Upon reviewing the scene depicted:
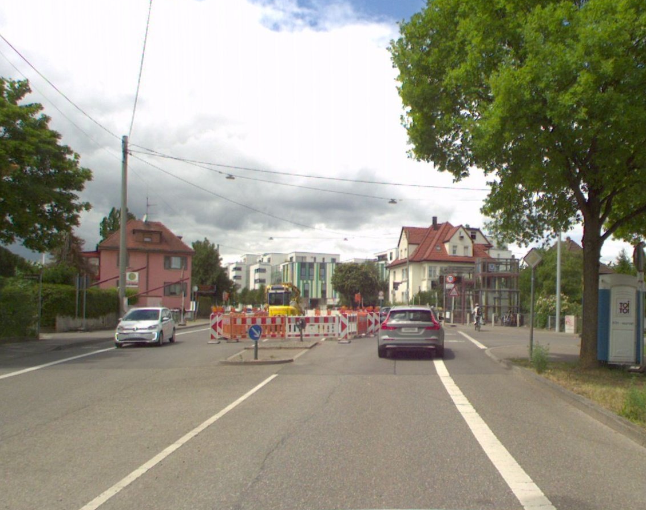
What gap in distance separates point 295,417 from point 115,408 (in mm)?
3018

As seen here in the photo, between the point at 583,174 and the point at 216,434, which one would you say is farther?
the point at 583,174

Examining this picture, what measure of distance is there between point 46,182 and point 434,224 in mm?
60063

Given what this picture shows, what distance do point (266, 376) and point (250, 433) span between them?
5.22 meters

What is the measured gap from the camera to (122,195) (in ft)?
118

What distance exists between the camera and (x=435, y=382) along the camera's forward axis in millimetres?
10359

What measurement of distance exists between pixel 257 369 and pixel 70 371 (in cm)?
440

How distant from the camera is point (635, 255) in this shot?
11866 mm

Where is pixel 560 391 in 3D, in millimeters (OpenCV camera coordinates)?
(3866, 2187, 8493)

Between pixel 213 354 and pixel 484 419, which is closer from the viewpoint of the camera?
pixel 484 419

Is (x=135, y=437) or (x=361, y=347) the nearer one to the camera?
(x=135, y=437)

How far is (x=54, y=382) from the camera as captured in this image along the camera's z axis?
11.7 meters

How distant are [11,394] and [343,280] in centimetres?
6371

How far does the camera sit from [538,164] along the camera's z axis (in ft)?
31.7

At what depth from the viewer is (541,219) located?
606 inches

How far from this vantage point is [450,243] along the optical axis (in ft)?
235

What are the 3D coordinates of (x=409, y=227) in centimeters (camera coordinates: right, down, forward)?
(1257, -366, 7712)

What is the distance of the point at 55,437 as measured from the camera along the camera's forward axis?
6.67 m

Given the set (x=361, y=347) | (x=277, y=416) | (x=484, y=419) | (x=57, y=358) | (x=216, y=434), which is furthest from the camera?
(x=361, y=347)

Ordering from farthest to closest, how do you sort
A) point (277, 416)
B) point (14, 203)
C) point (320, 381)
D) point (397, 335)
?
point (14, 203), point (397, 335), point (320, 381), point (277, 416)

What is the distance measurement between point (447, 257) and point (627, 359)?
2338 inches

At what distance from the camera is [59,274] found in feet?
102

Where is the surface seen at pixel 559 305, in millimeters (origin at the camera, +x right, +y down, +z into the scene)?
(15037, 3127, 33570)
